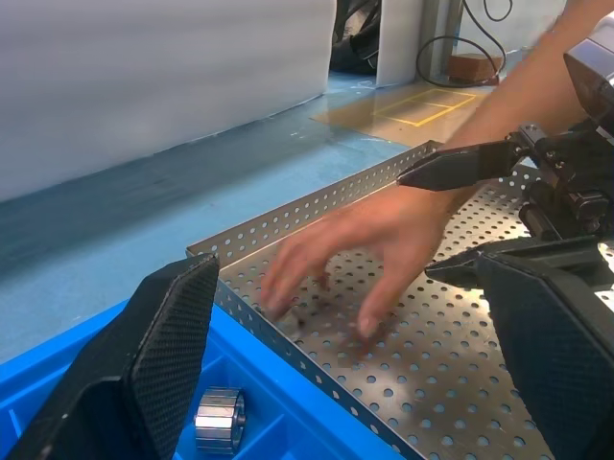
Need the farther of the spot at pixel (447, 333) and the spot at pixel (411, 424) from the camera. The spot at pixel (447, 333)
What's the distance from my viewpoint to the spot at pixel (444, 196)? ~0.265m
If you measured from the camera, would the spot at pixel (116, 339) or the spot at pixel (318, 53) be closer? The spot at pixel (116, 339)
